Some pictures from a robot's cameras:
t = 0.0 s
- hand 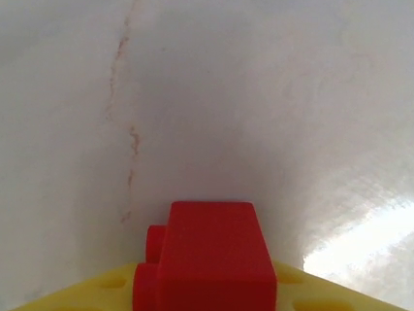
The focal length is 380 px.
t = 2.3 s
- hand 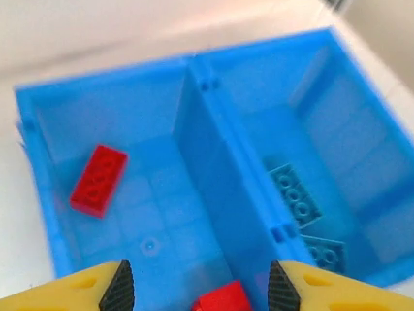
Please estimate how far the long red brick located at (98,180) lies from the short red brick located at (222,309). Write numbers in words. Six inches.
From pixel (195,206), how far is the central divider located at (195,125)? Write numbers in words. Three inches.
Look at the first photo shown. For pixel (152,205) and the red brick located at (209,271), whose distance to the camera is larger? Pixel (152,205).
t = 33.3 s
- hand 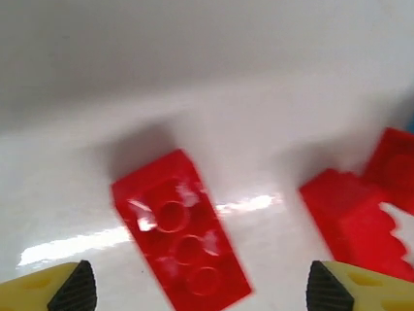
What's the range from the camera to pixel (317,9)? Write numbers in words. Six inches.
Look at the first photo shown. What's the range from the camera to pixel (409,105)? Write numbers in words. Three inches.
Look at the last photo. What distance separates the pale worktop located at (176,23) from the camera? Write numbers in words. Five inches.
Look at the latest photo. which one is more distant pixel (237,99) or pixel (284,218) Pixel (284,218).
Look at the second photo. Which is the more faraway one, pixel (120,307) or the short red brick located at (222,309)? The short red brick located at (222,309).
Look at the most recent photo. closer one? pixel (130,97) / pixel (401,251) Pixel (130,97).
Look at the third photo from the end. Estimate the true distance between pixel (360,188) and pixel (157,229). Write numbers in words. Two inches.
